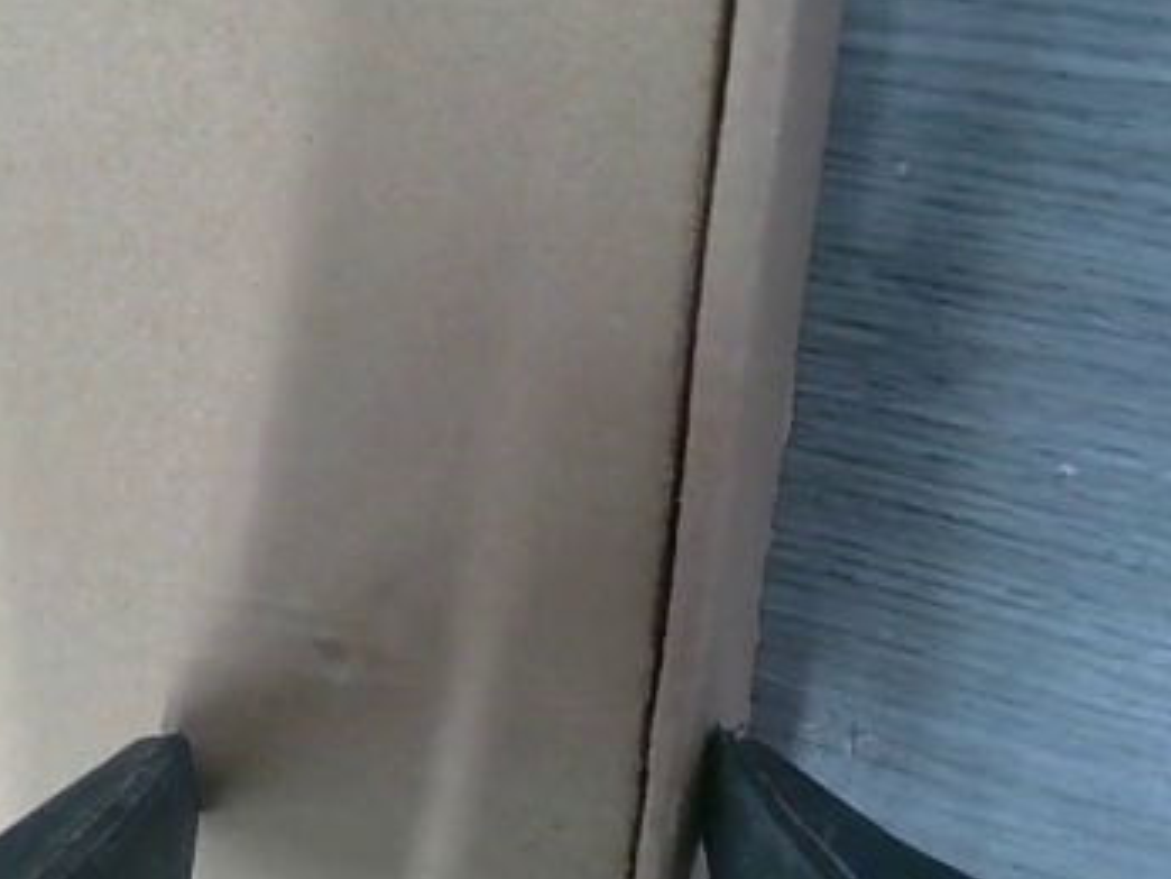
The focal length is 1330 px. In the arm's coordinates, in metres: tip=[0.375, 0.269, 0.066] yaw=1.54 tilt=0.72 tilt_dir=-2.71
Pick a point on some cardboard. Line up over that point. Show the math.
Cardboard: pixel (58, 264)
Spot straight below the gripper: (437, 756)
Error right in the picture ≈ -0.040 m
Error up in the picture ≈ 0.054 m
Picture right, in the arm's axes = (cos(yaw), sin(yaw)) = (cos(1.54), sin(1.54)) = (0.031, 1.000)
Picture up, in the arm's axes = (-sin(yaw), cos(yaw)) = (-1.000, 0.031)
Move = error right × picture right + error up × picture up = -0.040 × (0.031, 1.000) + 0.054 × (-1.000, 0.031) = (-0.055, -0.038) m
Goal = tip + move = (0.375, 0.269) + (-0.055, -0.038) = (0.320, 0.231) m
Length of the move = √((-0.055)² + (-0.038)²) = 0.067 m
Lined up before the move (within 0.02 m)? 0.067 ≥ 0.02, so no
